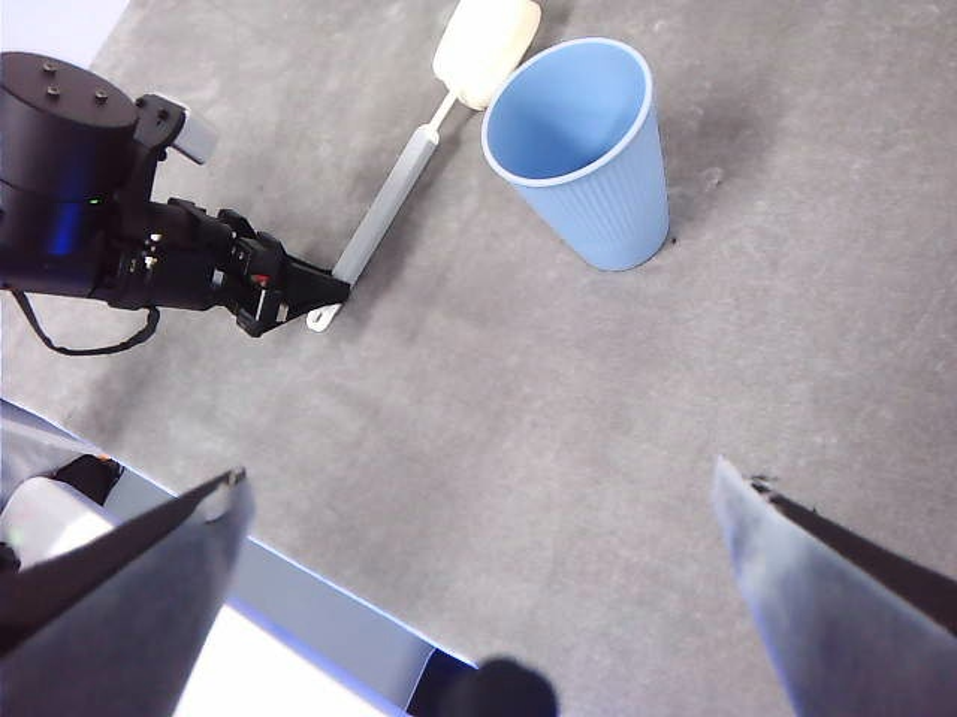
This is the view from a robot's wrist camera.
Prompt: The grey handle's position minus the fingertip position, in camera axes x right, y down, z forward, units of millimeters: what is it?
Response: (-48, -181, 353)

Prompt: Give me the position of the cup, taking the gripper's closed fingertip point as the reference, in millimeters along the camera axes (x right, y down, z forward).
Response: (44, -151, 236)

